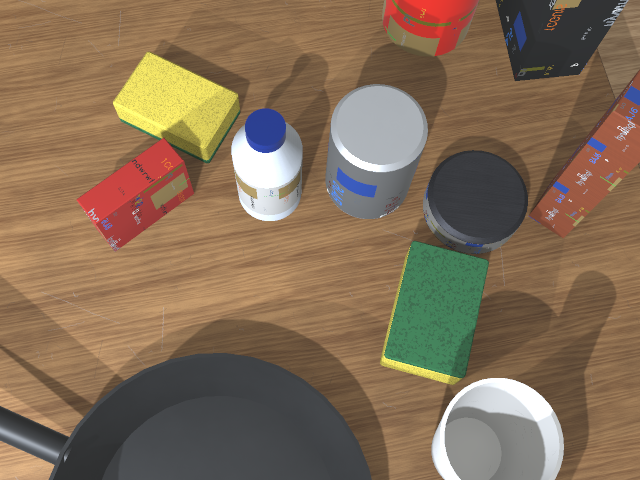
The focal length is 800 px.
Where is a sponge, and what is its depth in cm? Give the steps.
Location: (177, 107)
Edge pixels: (127, 82), (228, 131)
Span in the image = √((228 − 127)² + (131 − 82)²) = 112 px
True span ≈ 9.7 cm
Depth = focal length × true span / span in the image = 800 × 9.7 / 112 = 69.3 cm
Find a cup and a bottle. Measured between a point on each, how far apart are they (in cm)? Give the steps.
Cup: at (498, 434), depth ≈ 62.9 cm
Bottle: at (268, 165), depth ≈ 59.7 cm
Offset across the image ≈ 27.6 cm
Depth offset = 62.9 − 59.7 = 3.2 cm
Straight-line distance = √(offset across the image² + depth offset²) = √(27.6² + 3.2²) = 27.8 cm
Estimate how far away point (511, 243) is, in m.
0.690
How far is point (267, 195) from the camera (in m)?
0.633
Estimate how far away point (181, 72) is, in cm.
69.5
